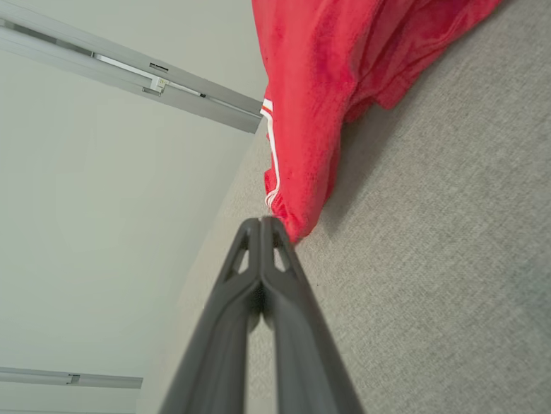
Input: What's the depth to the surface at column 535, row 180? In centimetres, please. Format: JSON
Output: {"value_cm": 13.4}
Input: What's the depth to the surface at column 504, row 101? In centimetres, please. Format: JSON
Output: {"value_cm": 14.9}
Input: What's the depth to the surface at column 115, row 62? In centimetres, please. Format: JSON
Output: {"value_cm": 50.9}
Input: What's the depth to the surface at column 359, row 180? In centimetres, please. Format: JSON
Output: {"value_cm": 21.0}
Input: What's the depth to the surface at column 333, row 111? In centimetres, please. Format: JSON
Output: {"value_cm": 17.5}
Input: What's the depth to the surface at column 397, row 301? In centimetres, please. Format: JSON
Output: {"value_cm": 17.1}
